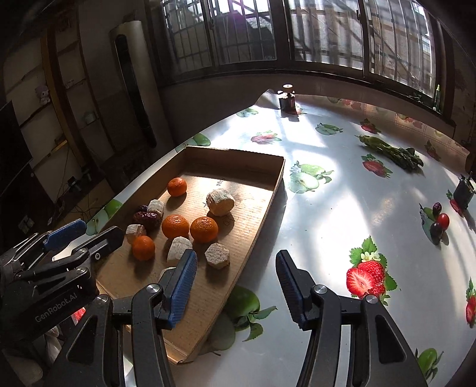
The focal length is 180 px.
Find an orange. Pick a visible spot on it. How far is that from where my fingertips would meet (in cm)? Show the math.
Where the fingertips would meet: pixel (236, 255), depth: about 12.9 cm
Orange: pixel (204, 229), depth: about 20.6 cm
Forward = object depth - fingertip depth = 20.6 - 12.9 = 7.7 cm
Right of the fingertips: about -3.7 cm
Down from the fingertips: about -1.0 cm
Distance = sqrt(forward^2 + right^2 + down^2) = sqrt(7.7^2 + (-3.7)^2 + (-1.0)^2) = 8.6 cm
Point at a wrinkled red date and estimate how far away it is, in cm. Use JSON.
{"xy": [149, 219], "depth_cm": 23.4}
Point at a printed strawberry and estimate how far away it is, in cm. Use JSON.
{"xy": [361, 281], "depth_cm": 15.5}
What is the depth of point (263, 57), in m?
1.152
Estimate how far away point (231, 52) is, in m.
1.232
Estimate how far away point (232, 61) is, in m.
1.297
